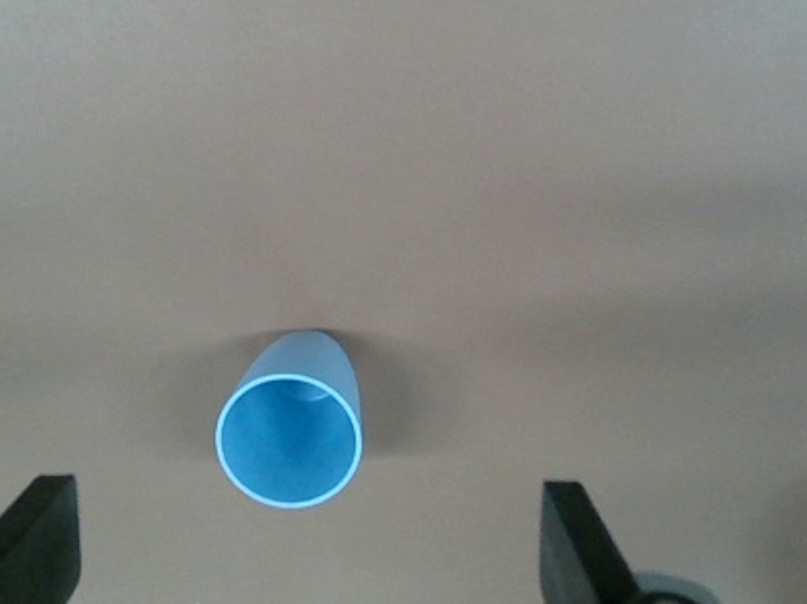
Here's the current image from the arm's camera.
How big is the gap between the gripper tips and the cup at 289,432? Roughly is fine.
Distance from the fingertips to the cup at 289,432: 34 centimetres.
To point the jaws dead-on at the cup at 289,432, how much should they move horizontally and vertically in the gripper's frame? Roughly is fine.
It's 4 centimetres left and 11 centimetres down.
